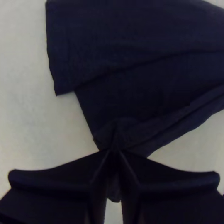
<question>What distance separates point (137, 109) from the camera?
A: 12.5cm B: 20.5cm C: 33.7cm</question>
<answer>B</answer>
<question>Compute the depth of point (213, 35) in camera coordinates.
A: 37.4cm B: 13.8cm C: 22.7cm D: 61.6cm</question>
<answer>C</answer>
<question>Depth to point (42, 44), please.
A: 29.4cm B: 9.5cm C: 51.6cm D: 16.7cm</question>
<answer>D</answer>
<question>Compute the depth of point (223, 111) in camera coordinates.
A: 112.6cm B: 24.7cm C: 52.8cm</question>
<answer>B</answer>
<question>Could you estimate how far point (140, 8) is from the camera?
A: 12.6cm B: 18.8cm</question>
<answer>B</answer>
